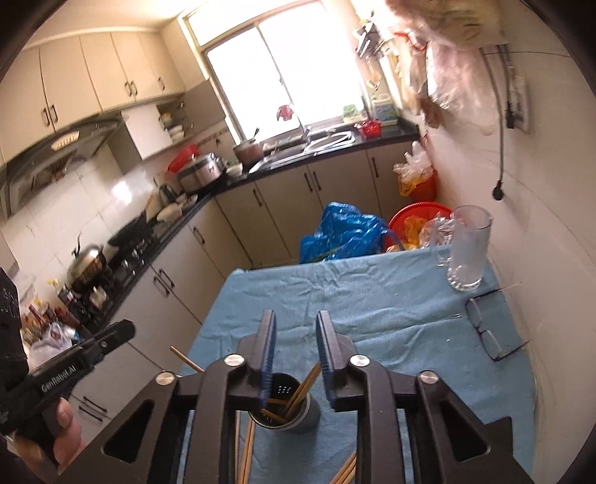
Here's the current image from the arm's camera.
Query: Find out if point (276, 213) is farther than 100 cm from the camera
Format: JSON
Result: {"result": true}
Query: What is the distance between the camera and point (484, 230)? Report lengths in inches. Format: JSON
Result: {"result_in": 10.8}
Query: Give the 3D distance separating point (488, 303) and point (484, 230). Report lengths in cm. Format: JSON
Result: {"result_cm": 14.7}
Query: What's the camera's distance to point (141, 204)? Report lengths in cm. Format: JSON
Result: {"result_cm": 147.3}
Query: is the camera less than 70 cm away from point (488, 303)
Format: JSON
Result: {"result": true}
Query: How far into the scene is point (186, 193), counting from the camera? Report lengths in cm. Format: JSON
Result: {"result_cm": 157.7}
